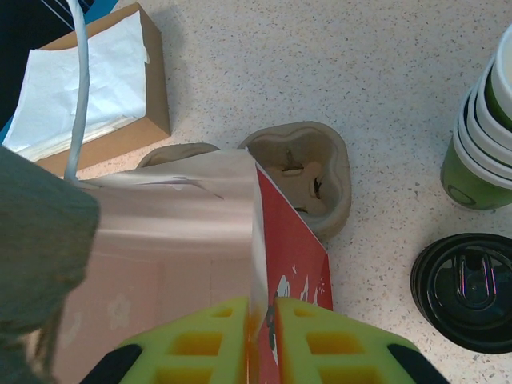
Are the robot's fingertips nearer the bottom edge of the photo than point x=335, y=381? no
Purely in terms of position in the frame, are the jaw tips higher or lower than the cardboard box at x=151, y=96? lower
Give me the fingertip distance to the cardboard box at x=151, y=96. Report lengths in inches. approx. 15.8 inches
